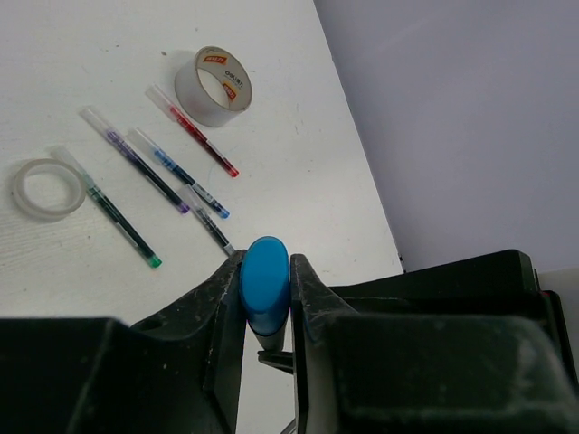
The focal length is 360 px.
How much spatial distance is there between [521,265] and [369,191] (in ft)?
1.810

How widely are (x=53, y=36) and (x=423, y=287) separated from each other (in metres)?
0.391

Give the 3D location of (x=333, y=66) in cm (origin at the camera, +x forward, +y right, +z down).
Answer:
(69.3, 9.9, -30.2)

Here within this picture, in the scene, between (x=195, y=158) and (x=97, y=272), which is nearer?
(x=97, y=272)

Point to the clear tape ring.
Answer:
[48,189]

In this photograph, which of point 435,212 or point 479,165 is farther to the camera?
point 435,212

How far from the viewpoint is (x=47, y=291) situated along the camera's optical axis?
0.293m

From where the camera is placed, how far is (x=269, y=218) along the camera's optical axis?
1.606ft

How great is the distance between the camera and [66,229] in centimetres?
31.1

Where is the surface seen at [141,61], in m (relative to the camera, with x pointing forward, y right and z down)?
(0.397, -0.159, -0.180)

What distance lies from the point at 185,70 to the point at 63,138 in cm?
15.6

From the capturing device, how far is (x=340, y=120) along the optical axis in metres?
0.672

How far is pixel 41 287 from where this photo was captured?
0.290m

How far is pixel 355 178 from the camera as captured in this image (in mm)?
668

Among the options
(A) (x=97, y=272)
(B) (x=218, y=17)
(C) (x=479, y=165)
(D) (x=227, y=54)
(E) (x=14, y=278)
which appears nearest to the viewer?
(E) (x=14, y=278)

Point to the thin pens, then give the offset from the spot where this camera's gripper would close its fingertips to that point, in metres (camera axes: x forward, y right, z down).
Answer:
(138, 165), offset (0.216, -0.143, -0.073)

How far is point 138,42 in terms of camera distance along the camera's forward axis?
40.0 centimetres

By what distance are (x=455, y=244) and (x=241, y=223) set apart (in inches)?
18.47

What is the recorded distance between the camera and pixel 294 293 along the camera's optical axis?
0.340 feet
